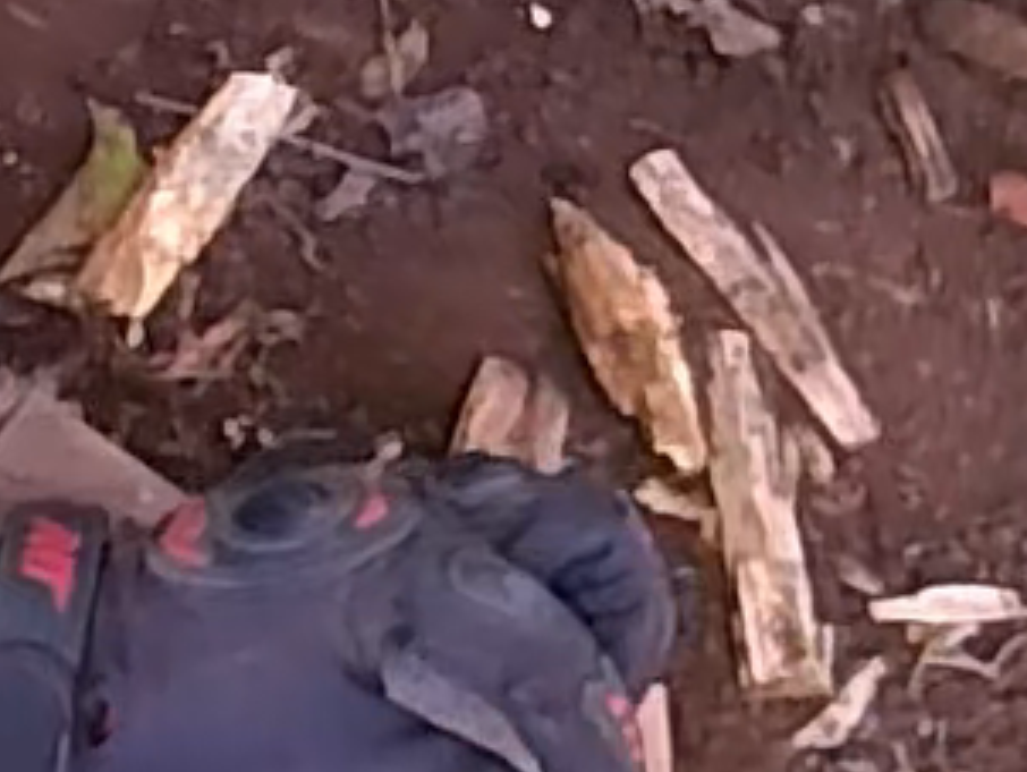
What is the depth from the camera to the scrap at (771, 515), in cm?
56.5
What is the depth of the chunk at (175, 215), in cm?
58.2
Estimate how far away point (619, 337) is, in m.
0.577
